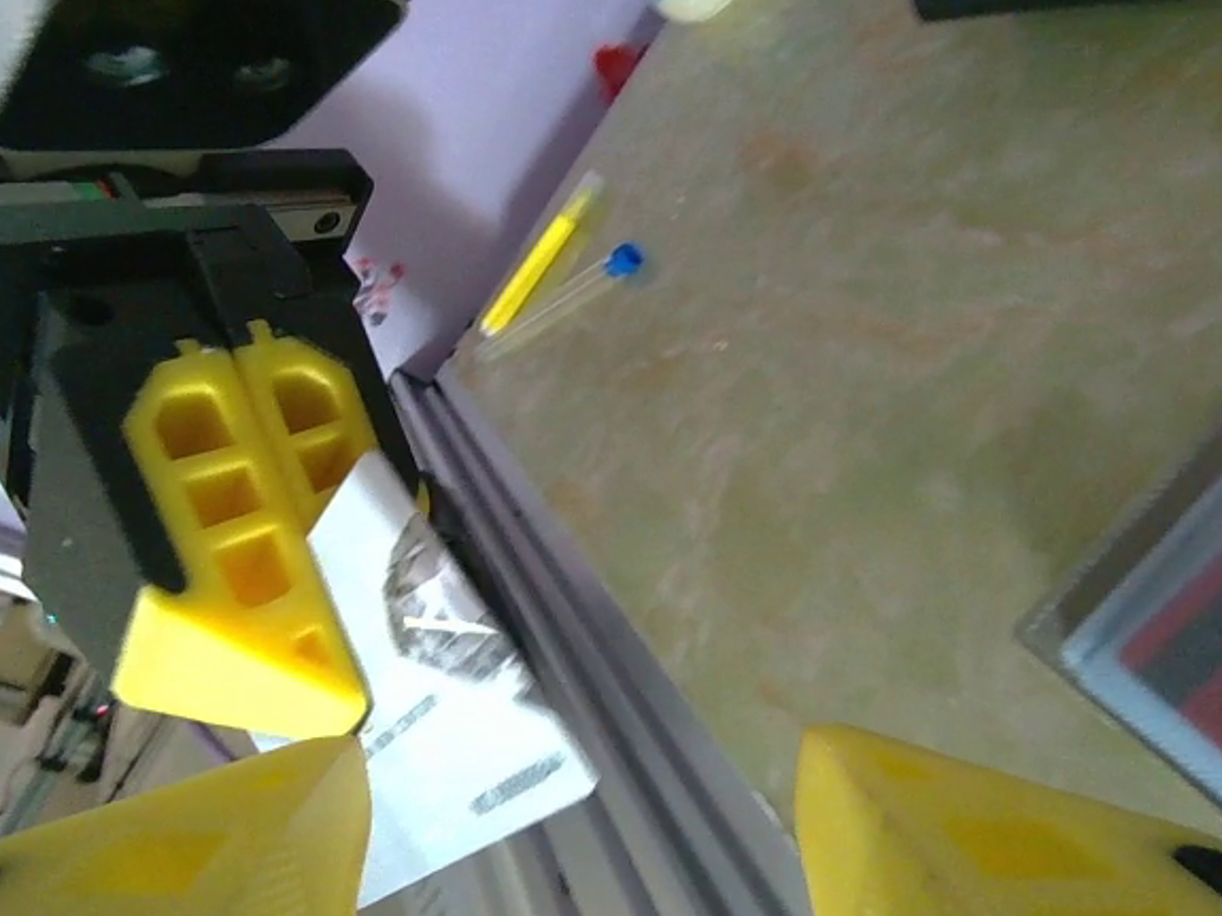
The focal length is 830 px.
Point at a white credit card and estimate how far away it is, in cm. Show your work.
Location: (472, 761)
Endpoints: (319, 524), (482, 849)
Size in pixels = √((482 - 319)² + (849 - 524)²) = 364 px
Physical size ≈ 5.3 cm
Depth = focal length × physical size / size in pixels = 830 × 5.3 / 364 = 12.1 cm
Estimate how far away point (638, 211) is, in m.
0.51
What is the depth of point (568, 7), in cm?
68.2
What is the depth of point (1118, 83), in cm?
26.8
